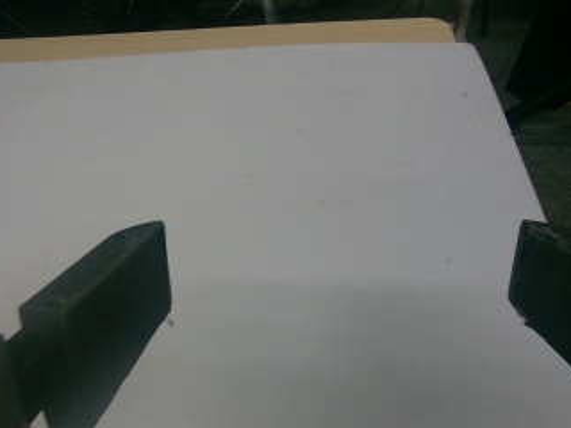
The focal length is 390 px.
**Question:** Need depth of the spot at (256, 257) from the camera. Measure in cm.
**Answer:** about 20.7 cm

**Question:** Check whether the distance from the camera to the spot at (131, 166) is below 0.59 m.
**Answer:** yes

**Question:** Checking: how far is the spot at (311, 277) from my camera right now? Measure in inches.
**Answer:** about 7.7 in

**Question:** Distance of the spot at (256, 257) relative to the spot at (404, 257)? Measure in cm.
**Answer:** about 7.7 cm

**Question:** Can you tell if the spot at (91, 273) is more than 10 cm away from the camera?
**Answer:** no

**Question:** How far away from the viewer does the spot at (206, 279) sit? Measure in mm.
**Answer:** about 202 mm

